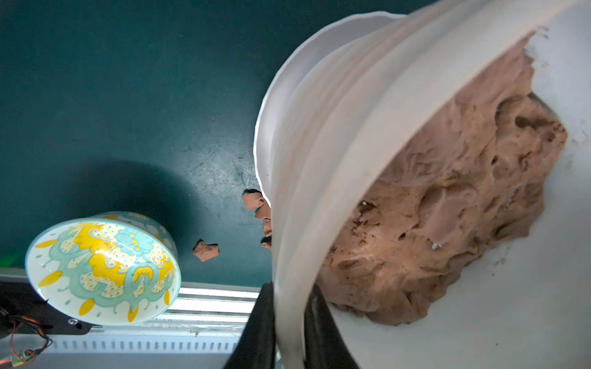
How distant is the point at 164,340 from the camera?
325 mm

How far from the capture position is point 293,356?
2.69 inches

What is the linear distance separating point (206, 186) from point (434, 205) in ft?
0.682

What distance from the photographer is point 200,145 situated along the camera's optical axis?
0.685 feet

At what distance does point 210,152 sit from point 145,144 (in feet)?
0.199

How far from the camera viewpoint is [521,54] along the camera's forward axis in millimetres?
94

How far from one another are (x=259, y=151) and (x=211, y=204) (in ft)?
0.280

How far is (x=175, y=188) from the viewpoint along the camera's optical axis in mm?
226

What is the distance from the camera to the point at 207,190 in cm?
23.1

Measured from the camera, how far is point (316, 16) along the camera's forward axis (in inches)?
6.91

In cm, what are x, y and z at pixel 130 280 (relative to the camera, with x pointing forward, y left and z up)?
(25.1, 19.7, -11.6)

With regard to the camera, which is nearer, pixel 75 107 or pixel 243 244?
pixel 75 107

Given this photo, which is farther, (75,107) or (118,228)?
(118,228)

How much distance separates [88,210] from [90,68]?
0.139 metres

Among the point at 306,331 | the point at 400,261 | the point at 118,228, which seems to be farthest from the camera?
the point at 118,228

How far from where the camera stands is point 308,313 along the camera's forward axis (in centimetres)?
7.1

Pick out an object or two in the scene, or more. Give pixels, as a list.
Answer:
- ceramic pot (319,143)

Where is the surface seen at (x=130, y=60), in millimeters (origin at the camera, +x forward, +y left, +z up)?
(174, 137, 94)
